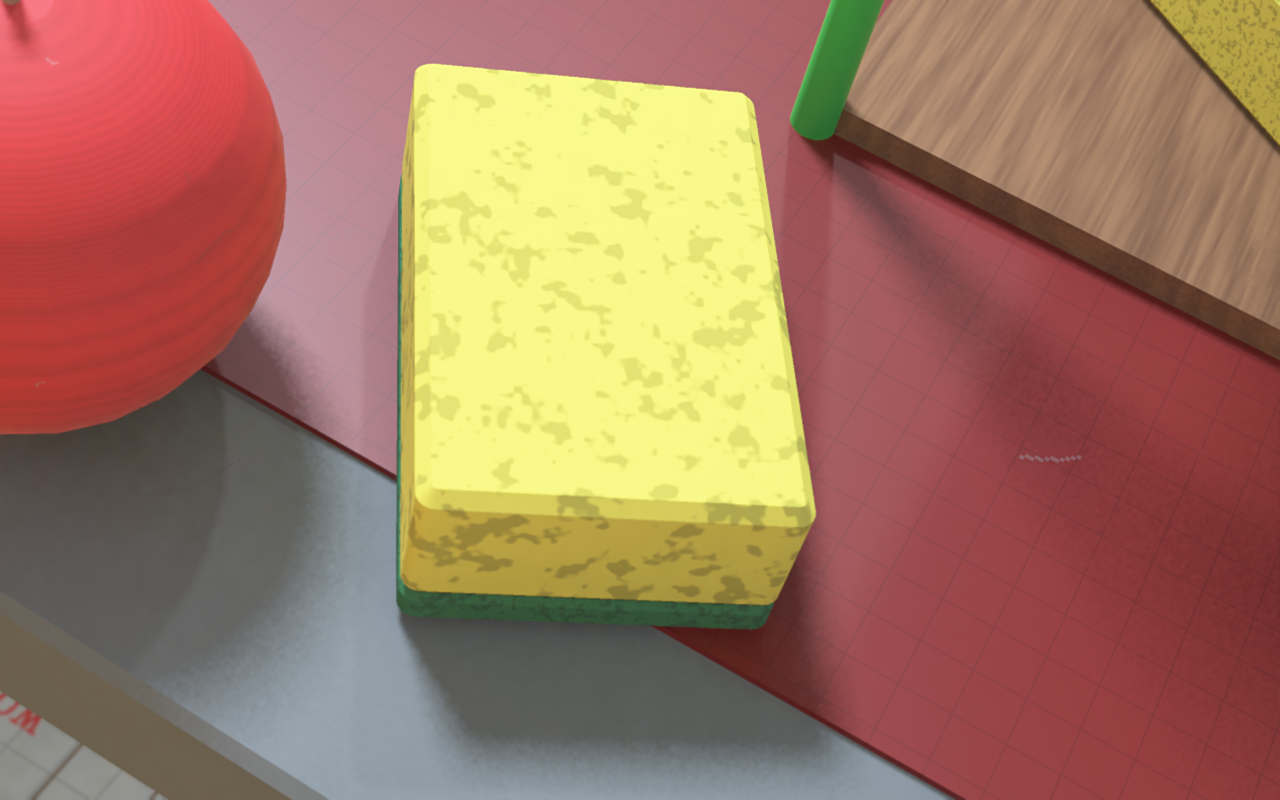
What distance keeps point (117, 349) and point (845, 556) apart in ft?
0.377

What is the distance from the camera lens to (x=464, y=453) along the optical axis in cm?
25.7

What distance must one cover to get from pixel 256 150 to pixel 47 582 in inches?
2.68

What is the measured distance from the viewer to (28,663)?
10.78 inches

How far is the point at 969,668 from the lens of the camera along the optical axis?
28.9 centimetres

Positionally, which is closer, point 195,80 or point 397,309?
point 195,80

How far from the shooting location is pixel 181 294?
250 millimetres

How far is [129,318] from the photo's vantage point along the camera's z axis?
0.809ft

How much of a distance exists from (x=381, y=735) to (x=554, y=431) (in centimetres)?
4.9

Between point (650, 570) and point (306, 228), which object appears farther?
point (306, 228)

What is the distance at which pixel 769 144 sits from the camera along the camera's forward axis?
1.148 feet

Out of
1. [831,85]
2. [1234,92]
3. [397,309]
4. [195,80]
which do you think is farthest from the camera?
[1234,92]

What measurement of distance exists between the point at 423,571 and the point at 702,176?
7.8 cm

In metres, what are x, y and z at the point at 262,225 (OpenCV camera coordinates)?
(-0.052, -0.024, 0.262)

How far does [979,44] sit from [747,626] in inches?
5.59

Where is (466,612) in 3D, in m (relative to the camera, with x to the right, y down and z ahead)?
(-0.025, 0.030, 0.275)

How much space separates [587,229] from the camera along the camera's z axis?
286mm

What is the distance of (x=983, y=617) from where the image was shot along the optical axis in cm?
29.5

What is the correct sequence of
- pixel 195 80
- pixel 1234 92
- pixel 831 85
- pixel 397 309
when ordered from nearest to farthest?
pixel 195 80, pixel 397 309, pixel 831 85, pixel 1234 92

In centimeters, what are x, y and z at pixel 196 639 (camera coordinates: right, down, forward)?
(-6.2, 3.4, 26.8)

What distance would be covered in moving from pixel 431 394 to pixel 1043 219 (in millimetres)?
135

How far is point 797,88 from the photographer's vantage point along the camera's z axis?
0.361m
